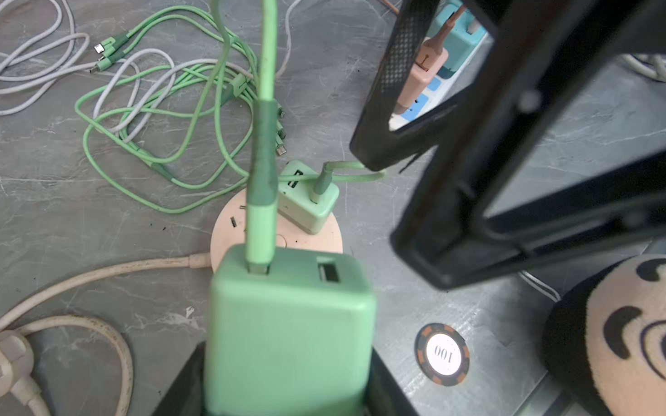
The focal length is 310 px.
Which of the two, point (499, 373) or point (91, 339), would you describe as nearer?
point (91, 339)

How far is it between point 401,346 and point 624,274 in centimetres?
15.1

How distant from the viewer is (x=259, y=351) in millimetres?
71

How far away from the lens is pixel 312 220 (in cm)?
20.5

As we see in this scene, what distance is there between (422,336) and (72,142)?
1.128ft

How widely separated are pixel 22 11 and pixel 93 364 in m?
0.36

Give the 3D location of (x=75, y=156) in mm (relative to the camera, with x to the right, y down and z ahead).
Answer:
(-238, -44, 245)

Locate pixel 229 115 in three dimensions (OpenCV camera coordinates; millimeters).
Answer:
(-104, -87, 286)

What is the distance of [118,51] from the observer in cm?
27.9

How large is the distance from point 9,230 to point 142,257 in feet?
0.38

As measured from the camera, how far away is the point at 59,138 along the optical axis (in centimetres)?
24.7

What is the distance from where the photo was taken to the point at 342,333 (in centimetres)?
7.3

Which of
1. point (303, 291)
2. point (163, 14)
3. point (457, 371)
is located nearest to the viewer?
point (303, 291)

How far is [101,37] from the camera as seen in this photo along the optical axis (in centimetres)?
28.6

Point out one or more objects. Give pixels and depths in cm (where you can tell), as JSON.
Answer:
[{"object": "pink adapter", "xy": [424, 75], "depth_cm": 24.1}, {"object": "teal adapter", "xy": [458, 34], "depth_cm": 26.3}, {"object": "green cable", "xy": [267, 57]}, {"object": "green adapter", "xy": [286, 341], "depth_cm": 7.1}]

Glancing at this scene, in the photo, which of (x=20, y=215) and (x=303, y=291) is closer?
(x=303, y=291)

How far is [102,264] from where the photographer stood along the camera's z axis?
227 millimetres

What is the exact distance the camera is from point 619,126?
362mm
